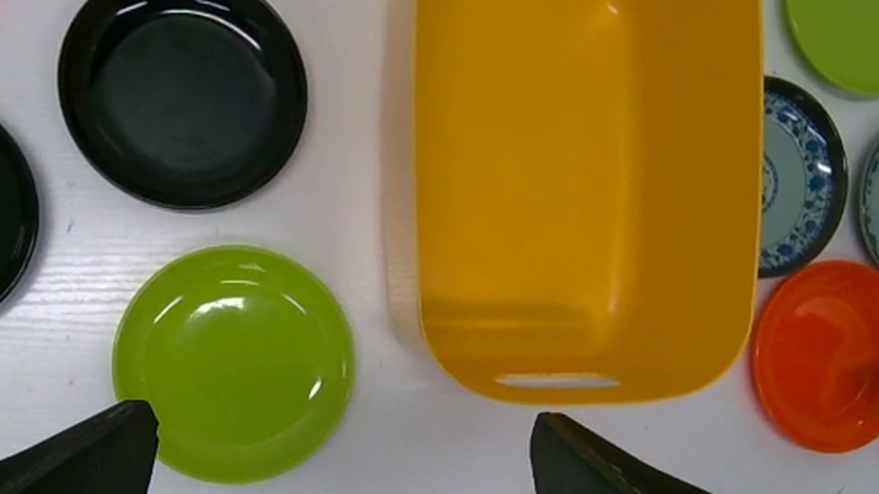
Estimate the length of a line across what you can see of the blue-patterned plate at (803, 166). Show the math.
Physical span ≈ 13.3 cm
Opposite edges: (801, 265), (807, 92)
Apparent span = √((807 − 801)² + (265 − 92)²) = 173 px
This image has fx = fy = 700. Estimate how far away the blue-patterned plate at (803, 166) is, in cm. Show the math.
Depth = focal length × physical span ÷ apparent span = 700 × 13.3 ÷ 173 = 53.8 cm
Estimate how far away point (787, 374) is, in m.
0.543
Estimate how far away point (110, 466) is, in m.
0.127
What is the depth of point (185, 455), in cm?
44.5
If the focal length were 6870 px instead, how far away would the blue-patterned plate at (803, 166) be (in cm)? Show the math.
Depth = focal length × physical span ÷ apparent span = 6870 × 13.3 ÷ 173 = 528.2 cm
